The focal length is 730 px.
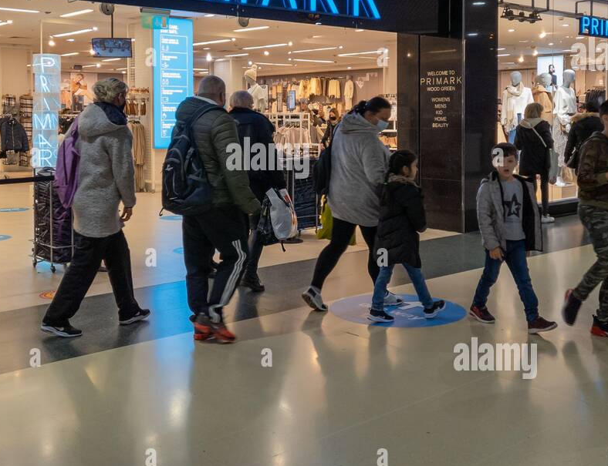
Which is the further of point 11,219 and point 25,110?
point 25,110

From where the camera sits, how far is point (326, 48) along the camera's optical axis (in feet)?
65.5

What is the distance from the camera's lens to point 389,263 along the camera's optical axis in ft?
15.9

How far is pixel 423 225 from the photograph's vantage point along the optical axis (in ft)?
15.6

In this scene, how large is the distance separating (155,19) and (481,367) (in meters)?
10.0

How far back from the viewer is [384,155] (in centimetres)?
510

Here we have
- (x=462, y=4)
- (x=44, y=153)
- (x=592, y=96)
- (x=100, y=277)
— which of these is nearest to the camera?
(x=100, y=277)

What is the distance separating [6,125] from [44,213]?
11.3 meters

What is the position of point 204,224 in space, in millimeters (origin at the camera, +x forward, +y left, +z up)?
(4354, 598, 52)

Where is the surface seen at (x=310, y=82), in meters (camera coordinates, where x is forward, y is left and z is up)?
(21.13, -0.19, 4.40)

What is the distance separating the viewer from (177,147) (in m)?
4.33

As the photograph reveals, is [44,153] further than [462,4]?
Yes

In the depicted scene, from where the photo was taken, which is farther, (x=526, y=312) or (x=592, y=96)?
(x=592, y=96)

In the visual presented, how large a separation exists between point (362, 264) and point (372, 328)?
2255mm

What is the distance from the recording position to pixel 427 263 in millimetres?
7053

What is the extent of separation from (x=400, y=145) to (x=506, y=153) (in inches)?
188

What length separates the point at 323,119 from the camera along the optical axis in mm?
16491

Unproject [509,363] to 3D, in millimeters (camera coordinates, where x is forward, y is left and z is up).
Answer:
(4188, -1141, -722)

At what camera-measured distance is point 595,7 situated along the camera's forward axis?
11.0 m

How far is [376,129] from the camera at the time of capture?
5.15 metres

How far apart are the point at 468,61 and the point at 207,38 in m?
9.43

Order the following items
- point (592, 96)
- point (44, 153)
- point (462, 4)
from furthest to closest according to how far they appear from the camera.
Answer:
1. point (44, 153)
2. point (592, 96)
3. point (462, 4)

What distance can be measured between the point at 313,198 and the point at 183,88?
5.39 meters
